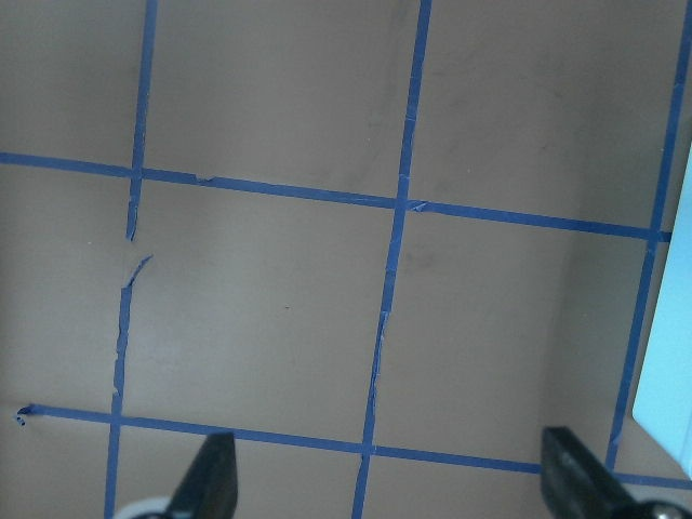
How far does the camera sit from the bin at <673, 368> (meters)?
0.428 m
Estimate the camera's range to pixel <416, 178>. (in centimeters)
46.1 cm
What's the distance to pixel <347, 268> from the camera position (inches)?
18.5 in
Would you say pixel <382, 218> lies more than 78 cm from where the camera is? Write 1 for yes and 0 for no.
0
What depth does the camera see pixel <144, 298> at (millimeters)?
474 mm
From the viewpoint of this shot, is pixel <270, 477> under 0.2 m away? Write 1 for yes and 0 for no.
0
